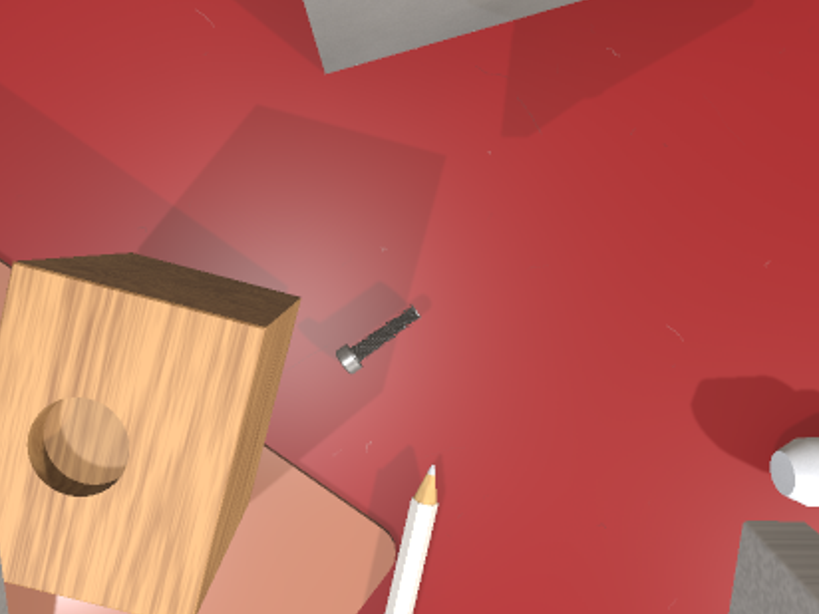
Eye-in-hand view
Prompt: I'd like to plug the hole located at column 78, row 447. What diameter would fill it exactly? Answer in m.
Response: 0.023 meters.

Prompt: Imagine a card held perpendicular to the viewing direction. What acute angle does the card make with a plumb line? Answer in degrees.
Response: 84 degrees.

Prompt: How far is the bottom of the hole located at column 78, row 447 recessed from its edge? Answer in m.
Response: 0.008 meters.

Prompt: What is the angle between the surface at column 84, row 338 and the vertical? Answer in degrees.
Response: 90 degrees.

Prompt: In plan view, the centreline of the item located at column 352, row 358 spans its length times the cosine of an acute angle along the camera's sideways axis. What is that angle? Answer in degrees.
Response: 35 degrees.

